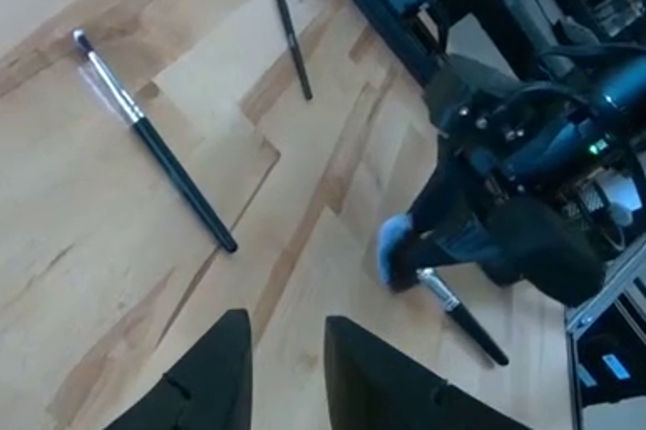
- Tell the distance of the fingers tips to the thin brush located at (158, 146). (in cm)
- 18.9 centimetres
